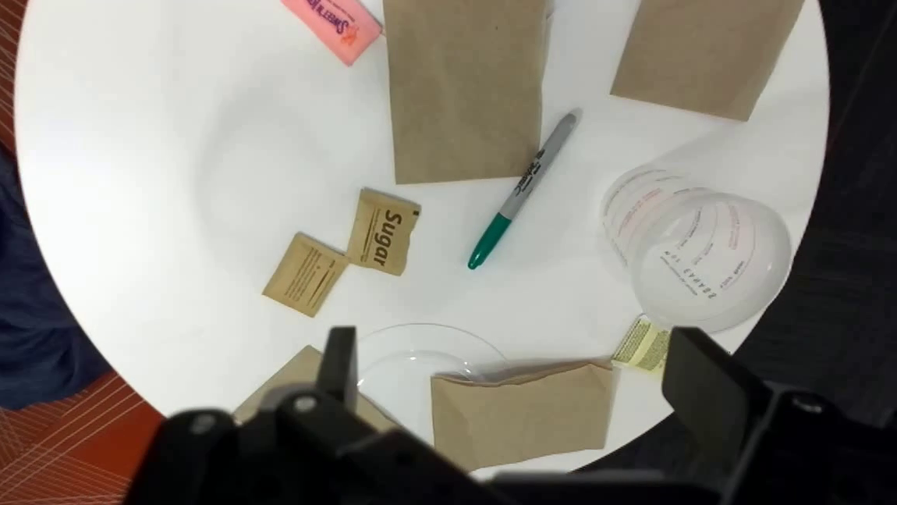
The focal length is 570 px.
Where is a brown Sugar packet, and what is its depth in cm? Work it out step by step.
Position in the image: (385, 221)
Edges: (372, 268), (392, 197)
Apparent size = √((392 − 372)² + (268 − 197)²) = 74 px
Actual size ≈ 5.9 cm
Depth = focal length × actual size / apparent size = 570 × 5.9 / 74 = 45.4 cm
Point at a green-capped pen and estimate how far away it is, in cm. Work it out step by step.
Position in the image: (524, 190)
Edges: (470, 269), (578, 109)
Apparent size = √((578 − 470)² + (269 − 109)²) = 193 px
Actual size ≈ 14.0 cm
Depth = focal length × actual size / apparent size = 570 × 14.0 / 193 = 41.3 cm
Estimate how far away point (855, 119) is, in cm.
105.6
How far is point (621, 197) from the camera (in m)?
0.405
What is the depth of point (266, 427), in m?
0.113
